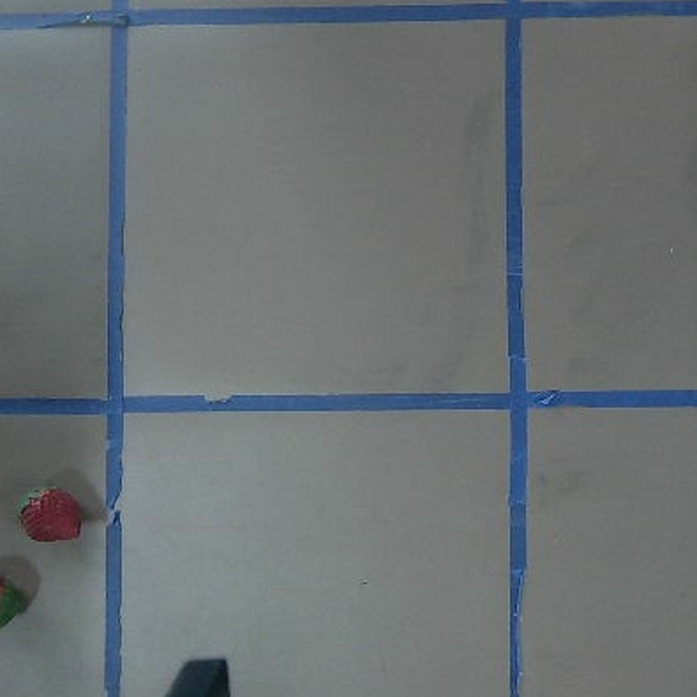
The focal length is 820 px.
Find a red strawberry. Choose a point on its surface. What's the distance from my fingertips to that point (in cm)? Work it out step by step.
Where the fingertips would meet: pixel (474, 673), depth ≈ 16.0 cm
Red strawberry: pixel (50, 512), depth ≈ 46.7 cm
Forward = object depth − fingertip depth = 46.7 − 16.0 = 30.7 cm
Right of the fingertips ≈ -21.8 cm
Down from the fingertips ≈ 1.9 cm
Straight-line distance = √(forward² + right² + down²) = √(30.7² + (-21.8)² + 1.9²) = 37.7 cm
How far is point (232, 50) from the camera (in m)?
0.50
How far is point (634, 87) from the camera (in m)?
0.50
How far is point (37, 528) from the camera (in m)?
0.47
